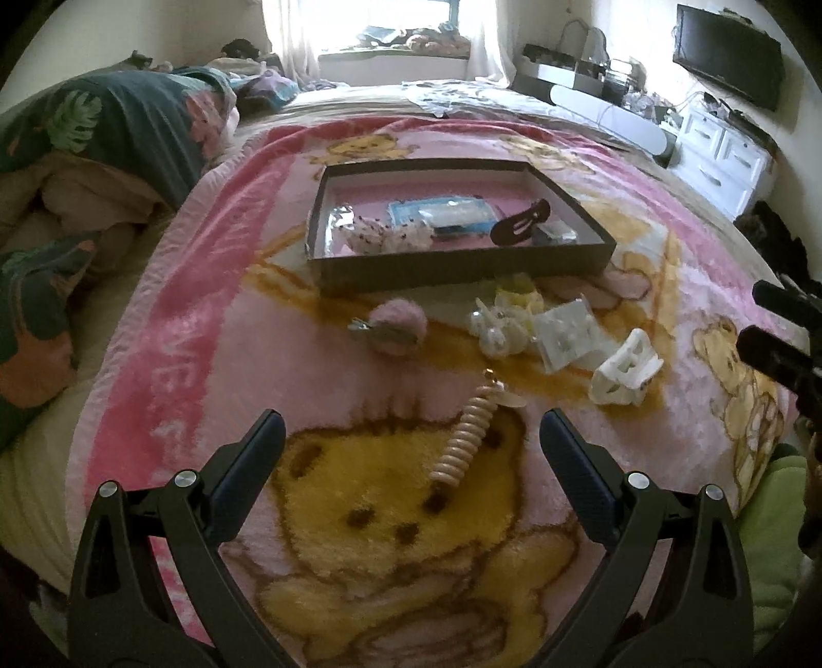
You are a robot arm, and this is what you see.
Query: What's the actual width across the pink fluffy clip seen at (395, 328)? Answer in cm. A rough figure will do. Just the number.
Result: 4
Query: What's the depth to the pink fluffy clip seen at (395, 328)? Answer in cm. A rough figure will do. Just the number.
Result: 20
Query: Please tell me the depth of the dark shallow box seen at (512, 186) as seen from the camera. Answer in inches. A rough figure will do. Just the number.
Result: 17
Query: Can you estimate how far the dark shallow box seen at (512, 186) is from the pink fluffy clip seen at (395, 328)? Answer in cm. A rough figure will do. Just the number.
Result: 34
